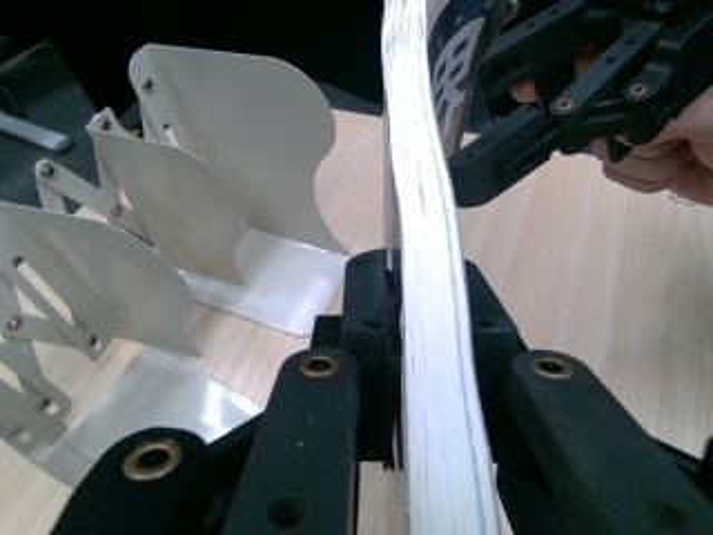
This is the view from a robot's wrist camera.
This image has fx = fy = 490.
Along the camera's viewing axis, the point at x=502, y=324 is 3.2 inches out.
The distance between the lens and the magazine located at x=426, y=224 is 3.0 inches.
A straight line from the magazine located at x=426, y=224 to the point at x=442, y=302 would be 0.6 inches long.
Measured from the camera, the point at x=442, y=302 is 2.7 inches away.
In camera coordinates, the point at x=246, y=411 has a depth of 13.2 inches.
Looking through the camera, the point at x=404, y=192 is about 3.2 inches away.
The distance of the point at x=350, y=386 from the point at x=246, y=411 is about 11.4 inches.
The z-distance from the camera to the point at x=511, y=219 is 16.7 inches.
